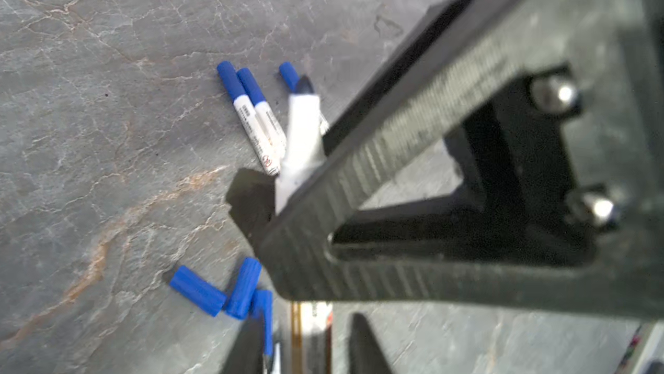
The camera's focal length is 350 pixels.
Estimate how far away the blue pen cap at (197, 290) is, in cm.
20.9
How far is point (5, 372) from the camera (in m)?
0.17
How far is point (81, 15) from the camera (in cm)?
27.6
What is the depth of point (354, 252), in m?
0.08
